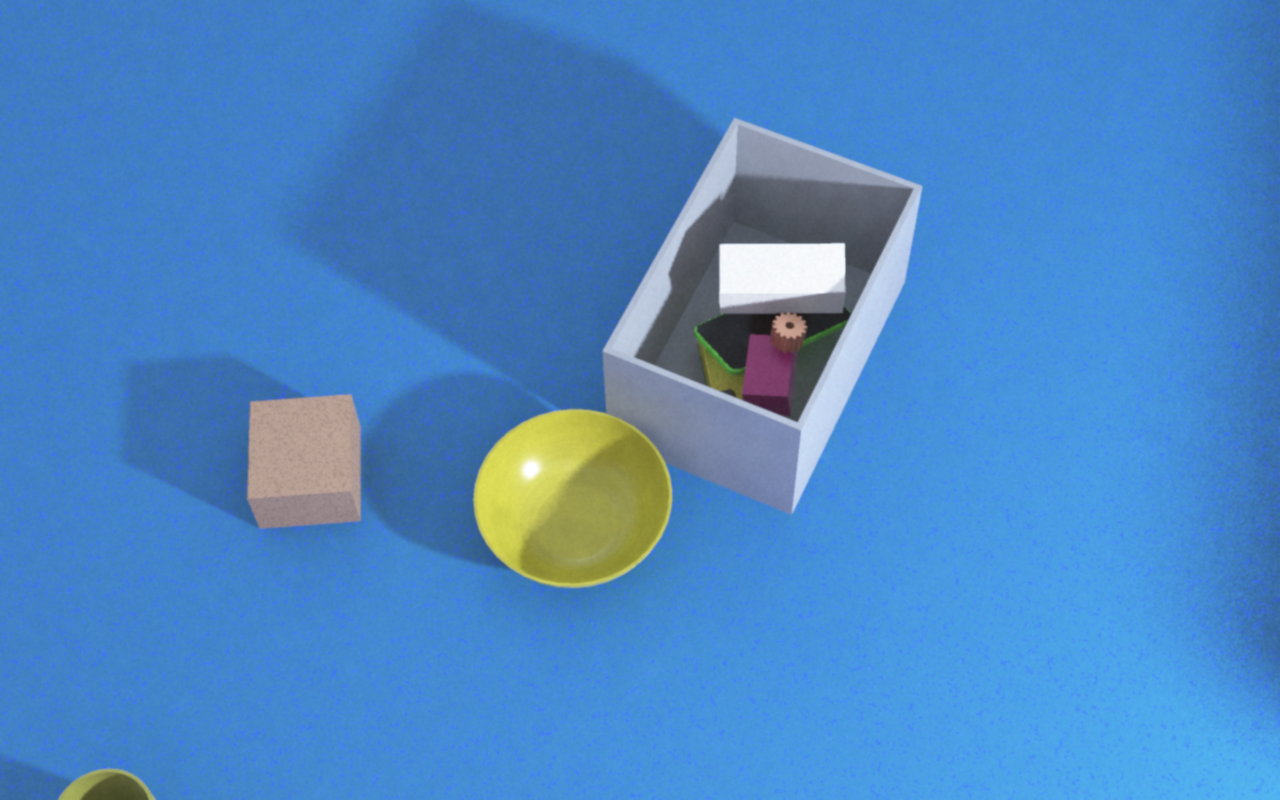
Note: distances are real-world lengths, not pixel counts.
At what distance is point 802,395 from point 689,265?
17.4 centimetres

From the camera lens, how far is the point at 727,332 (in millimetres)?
1938

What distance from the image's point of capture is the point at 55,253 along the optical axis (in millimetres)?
2071

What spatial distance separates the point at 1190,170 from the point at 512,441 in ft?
2.64

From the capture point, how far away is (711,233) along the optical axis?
2.00 meters

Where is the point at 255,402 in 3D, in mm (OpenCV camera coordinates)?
(-376, 2, 1898)

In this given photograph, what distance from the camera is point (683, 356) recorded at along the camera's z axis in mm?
1990

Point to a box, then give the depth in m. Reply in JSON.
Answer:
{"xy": [304, 461], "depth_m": 1.865}

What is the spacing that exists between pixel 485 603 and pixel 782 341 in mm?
379

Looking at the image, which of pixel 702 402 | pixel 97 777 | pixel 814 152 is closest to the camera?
pixel 97 777

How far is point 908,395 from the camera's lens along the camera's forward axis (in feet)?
6.45

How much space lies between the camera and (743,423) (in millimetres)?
1792

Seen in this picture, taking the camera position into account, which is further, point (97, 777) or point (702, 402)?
point (702, 402)

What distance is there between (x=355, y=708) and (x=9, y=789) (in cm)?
32.1

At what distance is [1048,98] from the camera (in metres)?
2.15

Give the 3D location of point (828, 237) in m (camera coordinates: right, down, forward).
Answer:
(0.196, -0.169, 2.018)

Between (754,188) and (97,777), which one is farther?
(754,188)

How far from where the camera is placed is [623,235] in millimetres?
2070
